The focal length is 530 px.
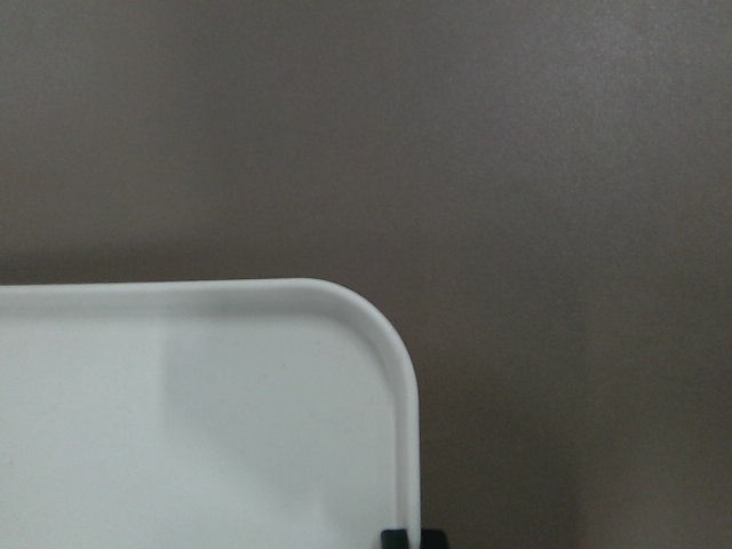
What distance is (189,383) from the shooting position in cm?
18.0

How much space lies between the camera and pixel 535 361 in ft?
0.602

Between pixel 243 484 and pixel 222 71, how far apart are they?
156 millimetres

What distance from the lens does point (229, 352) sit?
0.180 meters

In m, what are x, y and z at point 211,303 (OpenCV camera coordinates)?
(-0.054, 0.011, 0.181)

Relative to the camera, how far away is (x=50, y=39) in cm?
22.8

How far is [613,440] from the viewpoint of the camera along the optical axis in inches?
7.01

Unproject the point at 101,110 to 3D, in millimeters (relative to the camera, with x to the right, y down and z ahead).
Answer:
(-111, -68, 221)

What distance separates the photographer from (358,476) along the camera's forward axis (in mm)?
170

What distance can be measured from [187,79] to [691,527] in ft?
0.806

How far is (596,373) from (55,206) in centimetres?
22.2

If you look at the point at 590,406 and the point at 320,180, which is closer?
the point at 590,406

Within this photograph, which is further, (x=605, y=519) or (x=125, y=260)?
(x=125, y=260)

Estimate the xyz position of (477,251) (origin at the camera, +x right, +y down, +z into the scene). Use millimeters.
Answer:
(39, -8, 189)

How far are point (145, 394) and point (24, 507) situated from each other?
0.056 m

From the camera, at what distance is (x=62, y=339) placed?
0.187 meters

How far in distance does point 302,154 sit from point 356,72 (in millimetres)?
38

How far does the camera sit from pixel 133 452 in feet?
0.583

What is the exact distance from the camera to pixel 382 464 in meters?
0.170

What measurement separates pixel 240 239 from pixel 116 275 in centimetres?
5.4

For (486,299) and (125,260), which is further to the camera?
(125,260)
